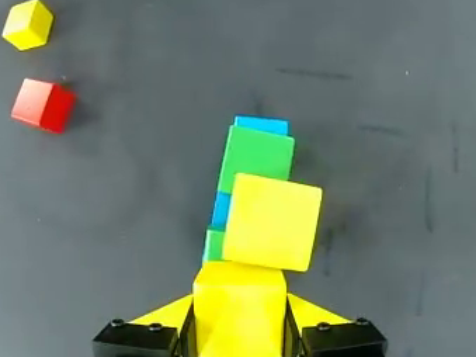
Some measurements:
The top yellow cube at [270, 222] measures 3 cm across.
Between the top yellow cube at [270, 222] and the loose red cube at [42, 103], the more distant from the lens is the loose red cube.
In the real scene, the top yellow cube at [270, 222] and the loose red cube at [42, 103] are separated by 16 cm, point to point.
